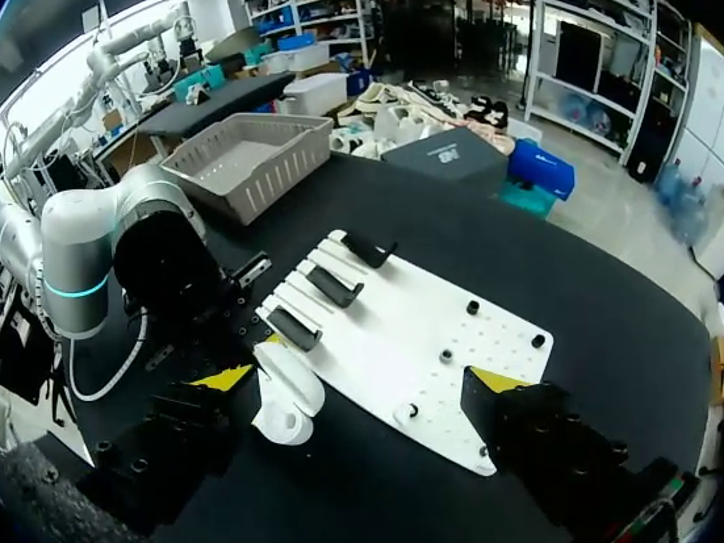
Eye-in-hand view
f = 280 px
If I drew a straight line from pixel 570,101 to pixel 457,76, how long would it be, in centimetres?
Estimated: 180.1 centimetres.
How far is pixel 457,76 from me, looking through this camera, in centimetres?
That's 306.0 centimetres.
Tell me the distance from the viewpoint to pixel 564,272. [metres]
It's 0.291 metres away.
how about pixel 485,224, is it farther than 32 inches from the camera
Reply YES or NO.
NO
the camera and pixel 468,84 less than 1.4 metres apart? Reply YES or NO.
NO
